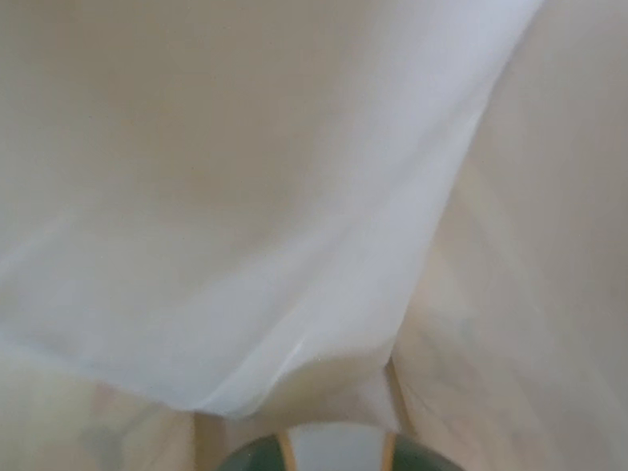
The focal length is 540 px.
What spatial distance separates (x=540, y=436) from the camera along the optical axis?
0.551 ft

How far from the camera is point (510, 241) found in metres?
0.19

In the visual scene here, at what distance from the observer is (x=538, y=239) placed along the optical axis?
0.623ft

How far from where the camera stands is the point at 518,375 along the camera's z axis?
175mm

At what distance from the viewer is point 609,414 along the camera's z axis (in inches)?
6.64

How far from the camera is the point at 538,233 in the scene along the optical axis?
0.626ft

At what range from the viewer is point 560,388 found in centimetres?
17.3
